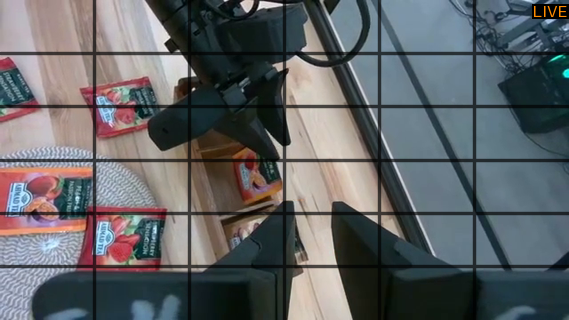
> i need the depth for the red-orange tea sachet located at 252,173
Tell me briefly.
34 centimeters from the camera.
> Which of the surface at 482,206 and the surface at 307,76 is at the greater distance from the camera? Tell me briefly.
the surface at 482,206
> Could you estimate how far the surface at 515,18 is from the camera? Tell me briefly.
Looks like 251 centimeters.
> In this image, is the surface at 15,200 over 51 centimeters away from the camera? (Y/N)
N
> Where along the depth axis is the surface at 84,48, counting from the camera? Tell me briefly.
Estimated at 35 centimeters.
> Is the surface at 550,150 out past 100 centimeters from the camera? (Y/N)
Y
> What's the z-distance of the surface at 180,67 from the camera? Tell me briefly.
39 centimeters or so.
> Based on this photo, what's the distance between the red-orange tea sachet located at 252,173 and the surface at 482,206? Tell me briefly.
roughly 191 centimeters
